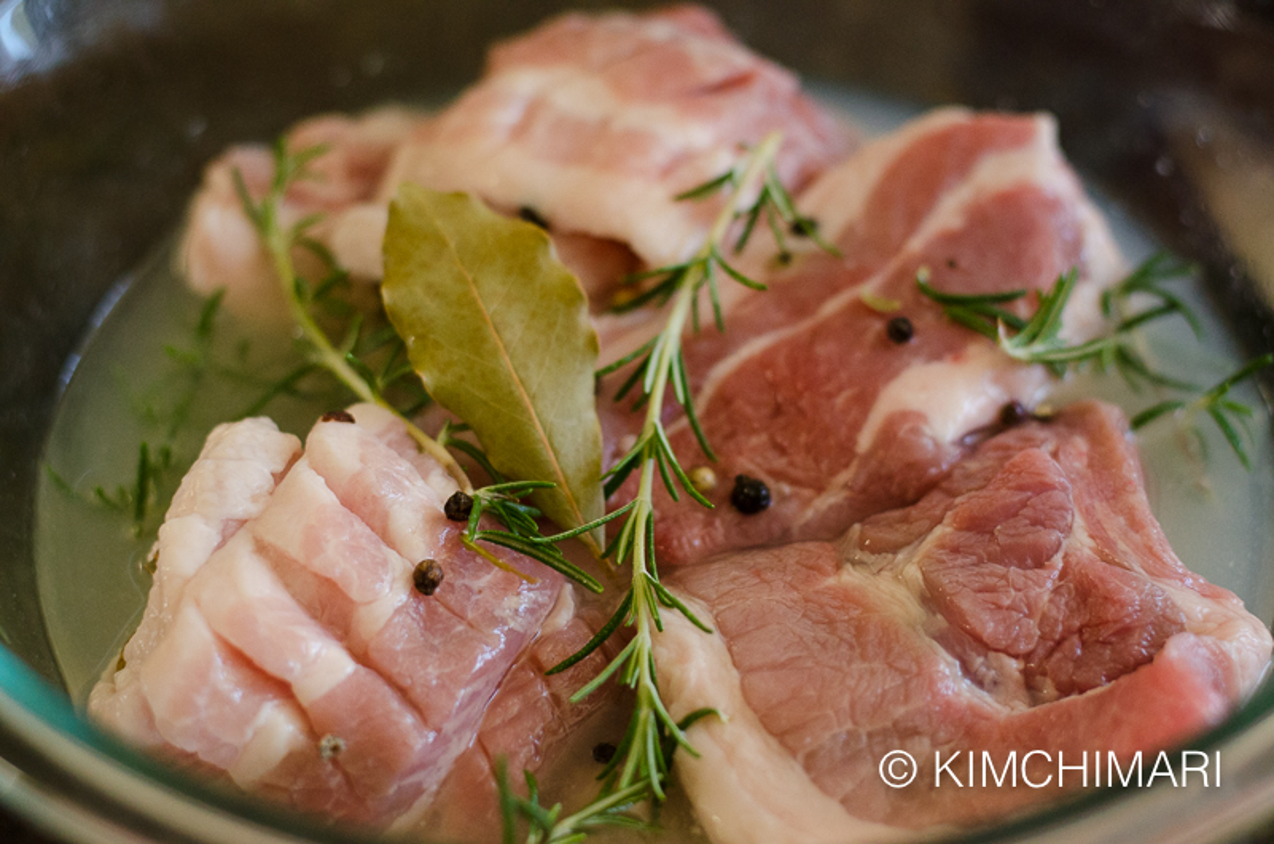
Please work out how wide the bay leaf seen at (499, 343) is. Measure in centimetres. -> Looks like 2.7 cm.
From this vantage point, how far off is the pork belly slice seen at (840, 349)? Measure in centimetres. -> Maybe 20.6 cm.
